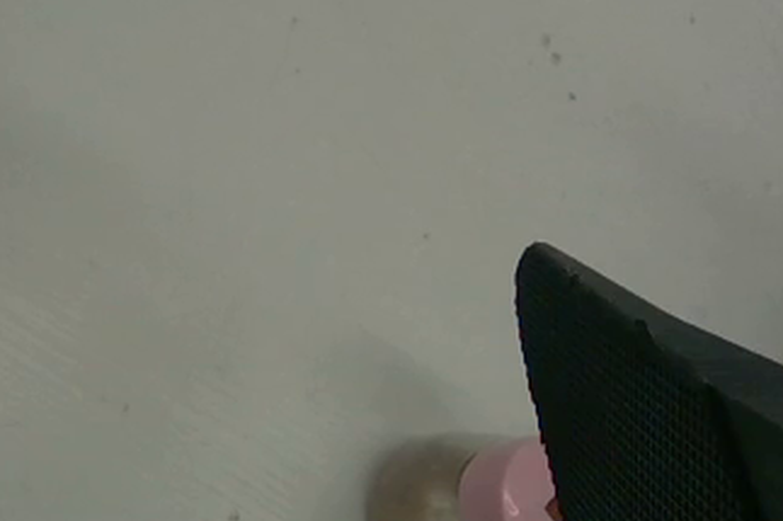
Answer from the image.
How far are the tips of the gripper jaws from the pink-capped jar in centimeters? A rough figure will do. Use a full sentence. The pink-capped jar lies roughly 21 centimetres from the fingertips.
